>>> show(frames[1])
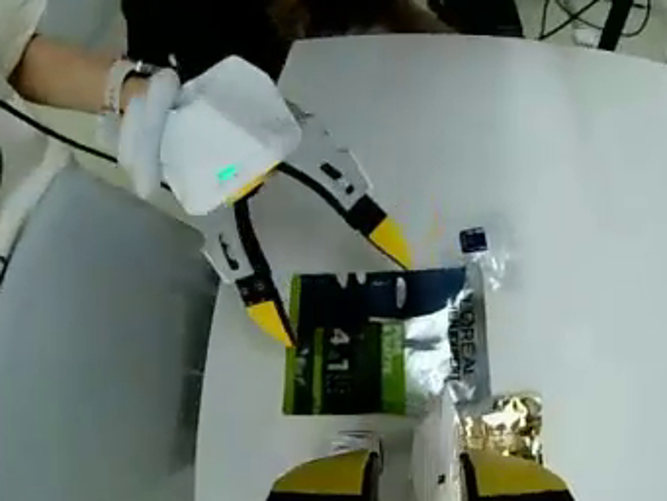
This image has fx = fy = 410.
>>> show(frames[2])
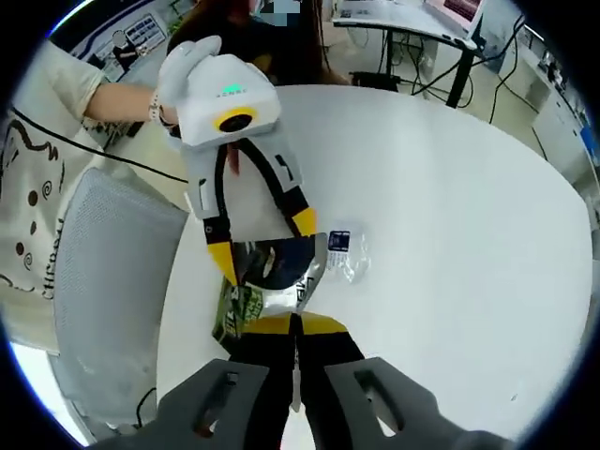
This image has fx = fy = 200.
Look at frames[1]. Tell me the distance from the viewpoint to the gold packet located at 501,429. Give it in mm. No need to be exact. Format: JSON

{"value_mm": 265}

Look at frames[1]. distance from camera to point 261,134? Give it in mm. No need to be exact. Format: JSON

{"value_mm": 179}

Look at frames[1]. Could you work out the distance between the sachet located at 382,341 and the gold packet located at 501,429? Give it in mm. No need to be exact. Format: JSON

{"value_mm": 114}

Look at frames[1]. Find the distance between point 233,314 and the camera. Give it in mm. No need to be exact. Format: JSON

{"value_mm": 354}

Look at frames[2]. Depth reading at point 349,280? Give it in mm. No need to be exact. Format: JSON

{"value_mm": 188}

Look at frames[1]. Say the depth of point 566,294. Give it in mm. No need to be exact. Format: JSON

{"value_mm": 293}

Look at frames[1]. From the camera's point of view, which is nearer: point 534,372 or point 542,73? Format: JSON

{"value": "point 534,372"}

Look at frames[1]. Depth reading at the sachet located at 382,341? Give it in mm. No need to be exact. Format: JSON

{"value_mm": 313}

